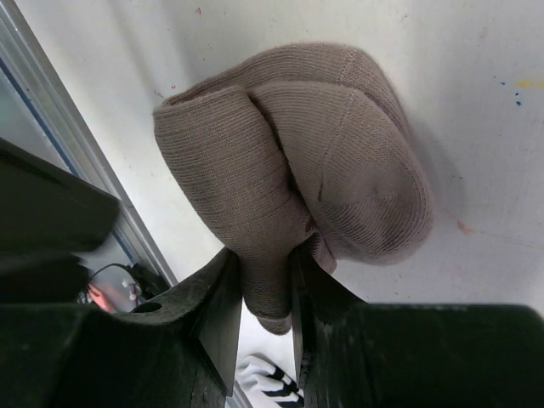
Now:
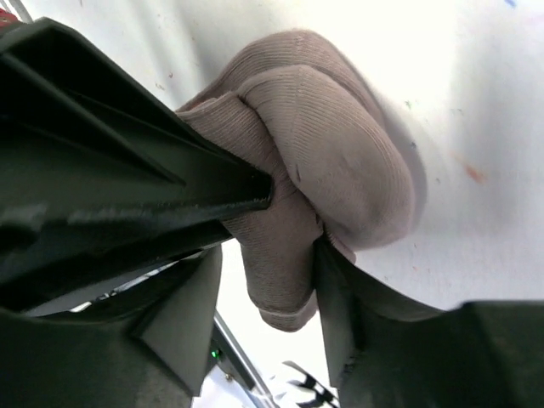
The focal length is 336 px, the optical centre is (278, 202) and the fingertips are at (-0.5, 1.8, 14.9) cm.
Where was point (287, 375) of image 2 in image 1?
[256, 366]
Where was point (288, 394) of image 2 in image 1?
[256, 384]
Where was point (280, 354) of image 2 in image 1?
[250, 346]
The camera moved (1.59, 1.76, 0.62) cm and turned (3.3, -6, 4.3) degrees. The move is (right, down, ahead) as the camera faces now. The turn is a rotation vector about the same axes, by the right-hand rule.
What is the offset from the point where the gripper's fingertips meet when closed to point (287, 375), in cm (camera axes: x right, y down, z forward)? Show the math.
Same point in image 1: (256, 366)
Lens distortion: small
With the camera's turn undone = (256, 366) rotated by (-3.3, 6, -4.3) degrees = (305, 391)
Parallax in x = 305 - 287 = 18 px
Pixels from centre = 305 - 278 = 27 px
Depth = (focal length × move right - pixels from centre × move ahead) / parallax = (336 × 1.59 - 27 × 0.62) / 18 = (534.24 - 16.74) / 18 = 517.5 / 18 = 28.8 cm
Right of the camera = (x - centre x) × depth / focal length = (287 - 278) × 28.8 / 336 = 0.8 cm
Down from the camera = (y - centre y) × depth / focal length = (375 - 202) × 28.8 / 336 = 14.8 cm
From the fingertips = (right, down, depth) - fingertips = (0.8, 14.8, 28.8) - (-0.5, 1.8, 14.9) = (1.3, 13.0, 13.9) cm
Is that point where the fingertips would close? no
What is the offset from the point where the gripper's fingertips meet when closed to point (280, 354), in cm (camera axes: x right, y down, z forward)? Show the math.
Same point in image 1: (250, 346)
Lens distortion: small
With the camera's turn undone = (250, 346) rotated by (-3.3, 6, -4.3) degrees = (297, 370)
Parallax in x = 297 - 280 = 17 px
Pixels from centre = 297 - 278 = 19 px
Depth = (focal length × move right - pixels from centre × move ahead) / parallax = (336 × 1.59 - 19 × 0.62) / 17 = (534.24 - 11.78) / 17 = 522.46 / 17 = 30.7 cm
Right of the camera = (x - centre x) × depth / focal length = (280 - 278) × 30.7 / 336 = 0.2 cm
Down from the camera = (y - centre y) × depth / focal length = (354 - 202) × 30.7 / 336 = 13.9 cm
From the fingertips = (right, down, depth) - fingertips = (0.2, 13.9, 30.7) - (-0.5, 1.8, 14.9) = (0.7, 12.1, 15.8) cm
Is that point where the fingertips would close? no
